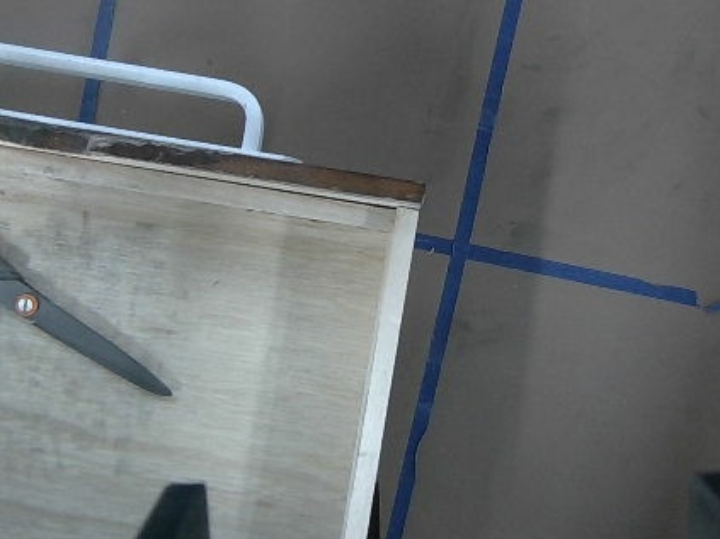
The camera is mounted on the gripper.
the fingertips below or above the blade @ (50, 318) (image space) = below
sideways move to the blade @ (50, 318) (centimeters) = left: 17.3
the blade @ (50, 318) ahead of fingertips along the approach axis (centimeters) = 21.2
